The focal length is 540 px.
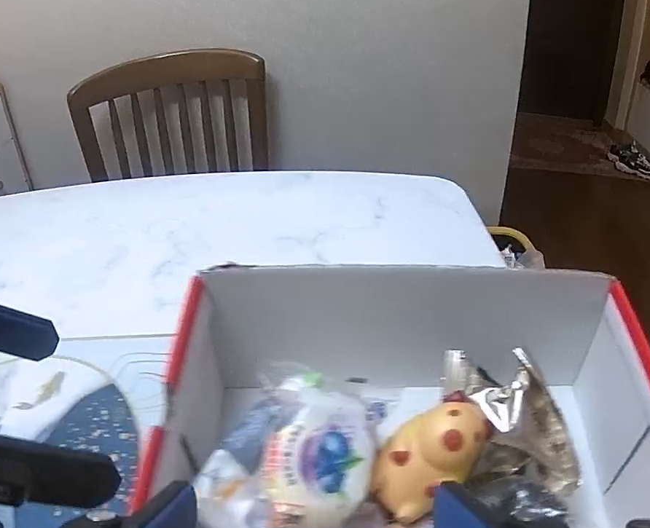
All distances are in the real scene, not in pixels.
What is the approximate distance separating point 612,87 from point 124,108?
2671 mm

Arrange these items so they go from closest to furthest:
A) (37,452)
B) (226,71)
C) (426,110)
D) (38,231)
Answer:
(37,452)
(38,231)
(226,71)
(426,110)

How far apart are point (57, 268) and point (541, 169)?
2.323m

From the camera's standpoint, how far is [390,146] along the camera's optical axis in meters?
1.343

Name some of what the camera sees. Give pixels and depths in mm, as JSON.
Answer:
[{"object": "yellow spotted toy", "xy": [432, 458], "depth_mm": 271}, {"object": "patterned mat", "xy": [53, 407], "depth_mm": 388}, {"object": "crumpled silver foil bag", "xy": [519, 407], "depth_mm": 289}, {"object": "round white snack pack", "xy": [323, 465], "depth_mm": 257}, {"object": "white marble table", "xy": [184, 225], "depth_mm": 591}]

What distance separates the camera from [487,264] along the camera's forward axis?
0.523 meters

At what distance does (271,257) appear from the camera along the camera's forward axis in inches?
21.08

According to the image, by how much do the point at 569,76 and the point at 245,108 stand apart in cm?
224.8

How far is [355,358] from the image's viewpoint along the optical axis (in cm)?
37.9

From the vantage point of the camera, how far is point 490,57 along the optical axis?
3.925 ft

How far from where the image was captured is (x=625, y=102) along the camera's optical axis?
2632 mm

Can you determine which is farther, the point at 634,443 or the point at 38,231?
the point at 38,231

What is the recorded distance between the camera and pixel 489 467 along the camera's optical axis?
29.4 centimetres

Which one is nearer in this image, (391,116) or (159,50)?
(159,50)

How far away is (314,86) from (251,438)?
1.103 meters

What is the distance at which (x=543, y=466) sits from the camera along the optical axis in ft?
0.928

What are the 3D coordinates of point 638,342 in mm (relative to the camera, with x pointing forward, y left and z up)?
(285, -189, -40)

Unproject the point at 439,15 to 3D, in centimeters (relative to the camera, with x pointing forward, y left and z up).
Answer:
(114.2, -25.9, 58.3)
